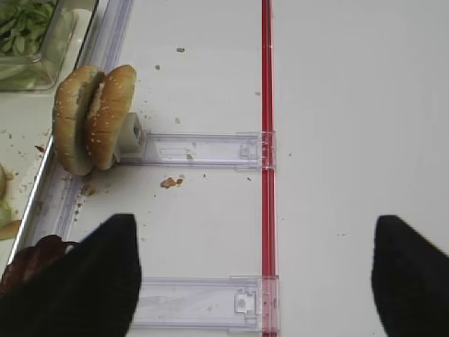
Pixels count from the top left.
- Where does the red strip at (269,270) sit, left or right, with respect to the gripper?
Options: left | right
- right
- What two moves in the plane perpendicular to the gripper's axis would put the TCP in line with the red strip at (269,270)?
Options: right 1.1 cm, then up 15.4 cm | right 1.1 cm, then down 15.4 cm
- right 1.1 cm, then down 15.4 cm
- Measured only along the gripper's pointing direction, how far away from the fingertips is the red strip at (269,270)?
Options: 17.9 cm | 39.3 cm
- 17.9 cm
